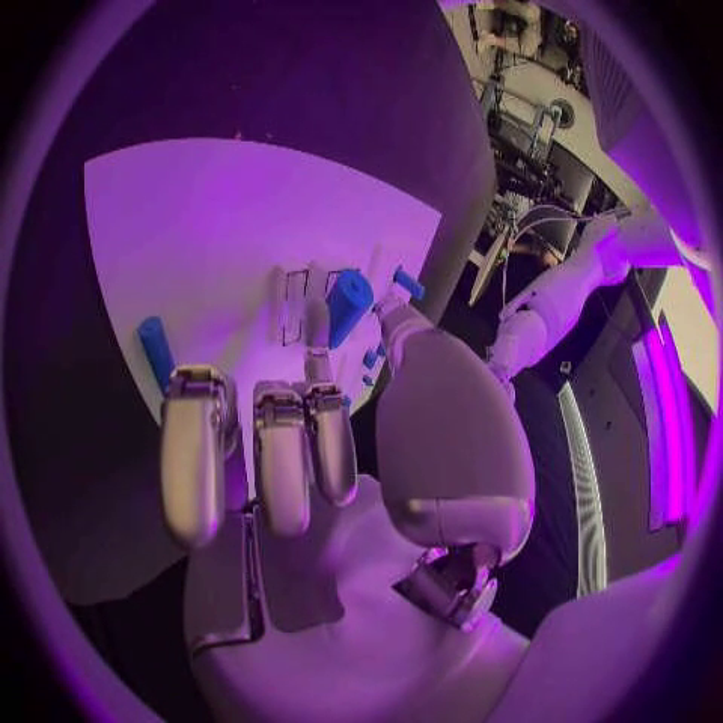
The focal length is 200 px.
Work out how far the surface at (448, 231) is from the camera's viewpoint. (in m) 0.349
Work out how far the surface at (241, 187) is from the camera's viewpoint. (in m) 0.087
Work out how far the surface at (228, 298) is from the camera's viewpoint. (in m) 0.117
